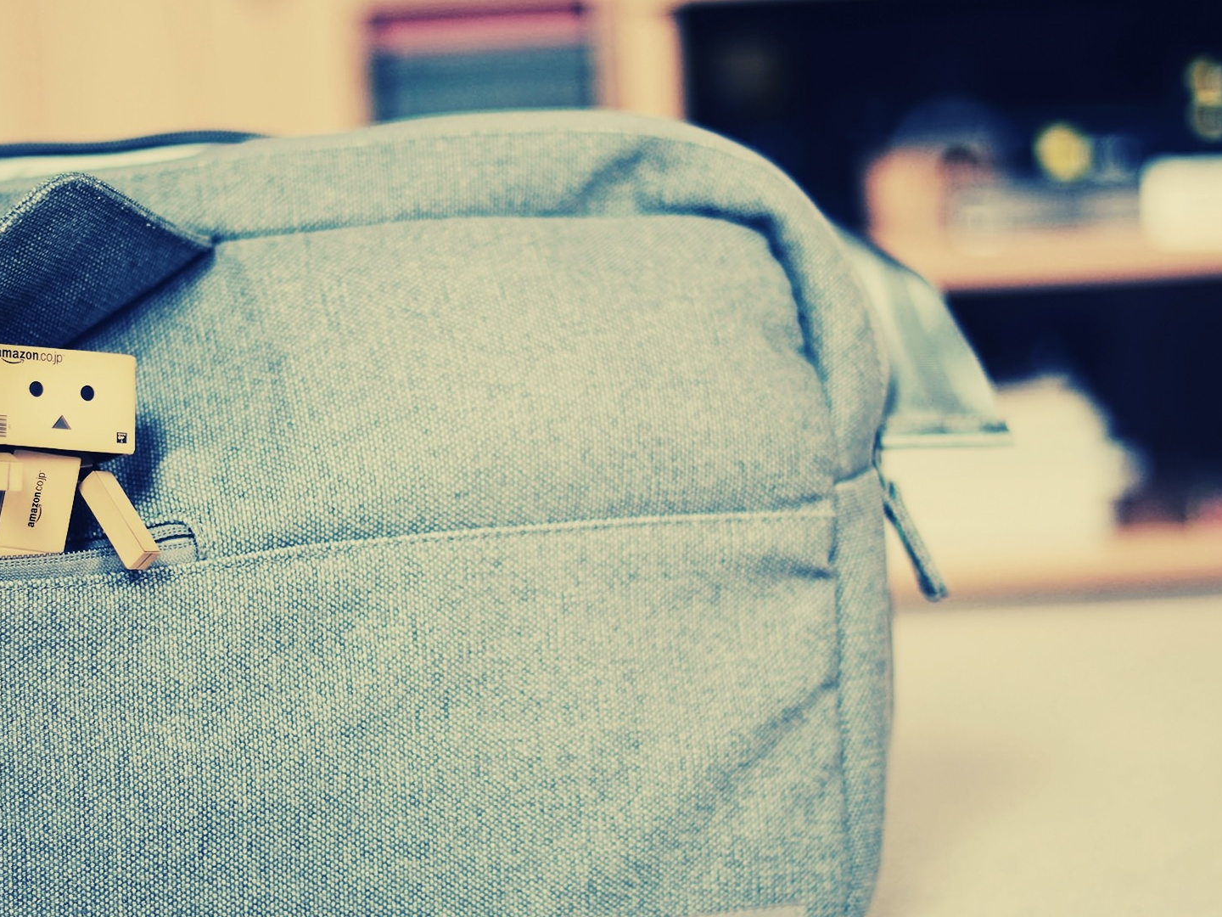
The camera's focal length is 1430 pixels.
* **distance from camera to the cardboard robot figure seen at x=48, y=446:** 32 cm
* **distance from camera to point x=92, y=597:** 34 cm
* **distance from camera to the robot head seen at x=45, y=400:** 33 cm
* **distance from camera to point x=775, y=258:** 40 cm
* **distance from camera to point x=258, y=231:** 38 cm
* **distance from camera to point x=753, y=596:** 36 cm
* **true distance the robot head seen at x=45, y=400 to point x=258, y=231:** 8 cm
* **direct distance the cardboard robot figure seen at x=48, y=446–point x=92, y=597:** 4 cm
